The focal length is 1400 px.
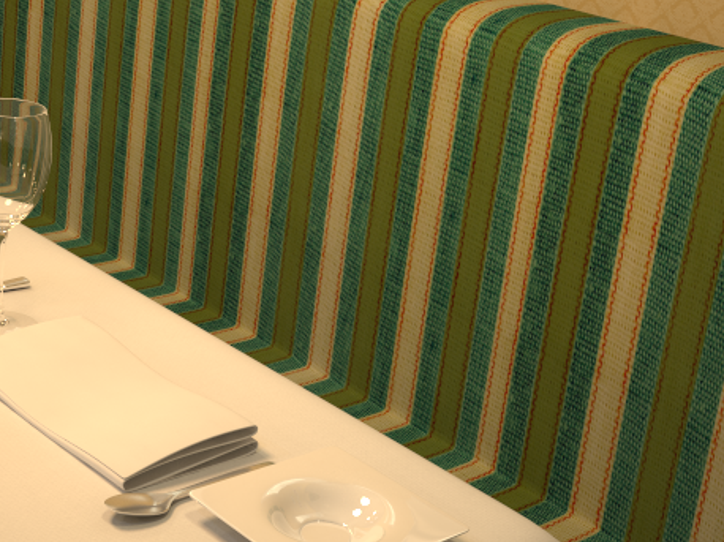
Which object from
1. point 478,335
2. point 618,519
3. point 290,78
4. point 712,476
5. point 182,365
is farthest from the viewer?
point 290,78

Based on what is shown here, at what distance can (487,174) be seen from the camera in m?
2.06

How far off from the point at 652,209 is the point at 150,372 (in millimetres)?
821

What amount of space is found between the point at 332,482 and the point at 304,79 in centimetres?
126

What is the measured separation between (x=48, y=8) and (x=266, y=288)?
830 millimetres

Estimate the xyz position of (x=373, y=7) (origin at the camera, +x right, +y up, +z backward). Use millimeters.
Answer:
(19, 415, -2186)

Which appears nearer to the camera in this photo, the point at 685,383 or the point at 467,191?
the point at 685,383

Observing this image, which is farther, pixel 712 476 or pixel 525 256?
pixel 525 256

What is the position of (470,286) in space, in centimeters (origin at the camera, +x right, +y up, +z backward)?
(16, -2, -212)

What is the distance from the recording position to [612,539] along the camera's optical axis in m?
1.99

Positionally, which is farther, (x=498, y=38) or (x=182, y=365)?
(x=498, y=38)

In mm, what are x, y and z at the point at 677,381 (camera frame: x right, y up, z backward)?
(417, -145, -1877)

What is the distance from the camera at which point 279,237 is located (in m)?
2.42

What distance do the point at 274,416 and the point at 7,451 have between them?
0.25m

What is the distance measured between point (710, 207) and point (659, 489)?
0.40 m

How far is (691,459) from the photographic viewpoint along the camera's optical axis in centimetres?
188

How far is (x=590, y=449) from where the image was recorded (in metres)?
2.00

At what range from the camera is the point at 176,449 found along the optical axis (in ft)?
3.82

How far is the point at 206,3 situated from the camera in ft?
8.10

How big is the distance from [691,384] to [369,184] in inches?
25.0

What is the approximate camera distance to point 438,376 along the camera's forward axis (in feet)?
7.20

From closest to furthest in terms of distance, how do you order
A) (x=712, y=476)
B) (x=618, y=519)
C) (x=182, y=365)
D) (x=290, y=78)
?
(x=182, y=365) → (x=712, y=476) → (x=618, y=519) → (x=290, y=78)

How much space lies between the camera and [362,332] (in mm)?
2303
